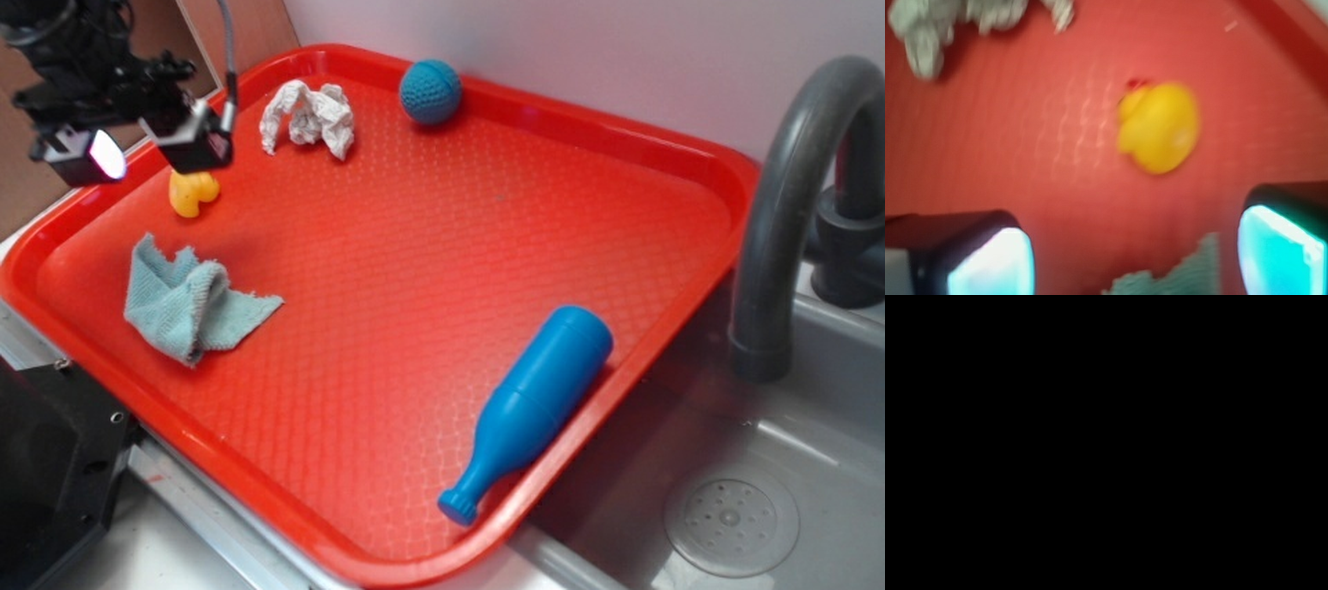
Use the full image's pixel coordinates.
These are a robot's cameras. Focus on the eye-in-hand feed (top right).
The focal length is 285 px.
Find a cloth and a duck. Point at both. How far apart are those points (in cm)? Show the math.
Cloth: at (1160, 285), depth ≈ 10.2 cm
Duck: at (1160, 127), depth ≈ 9.5 cm
Difference in the image plane ≈ 5.9 cm
Depth difference = 10.2 - 9.5 = 0.7 cm
Total distance = √(difference in the image plane² + depth difference²) = √(5.9² + 0.7²) = 5.9 cm
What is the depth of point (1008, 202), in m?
0.111
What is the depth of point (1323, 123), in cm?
11.8
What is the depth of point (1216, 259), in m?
0.107
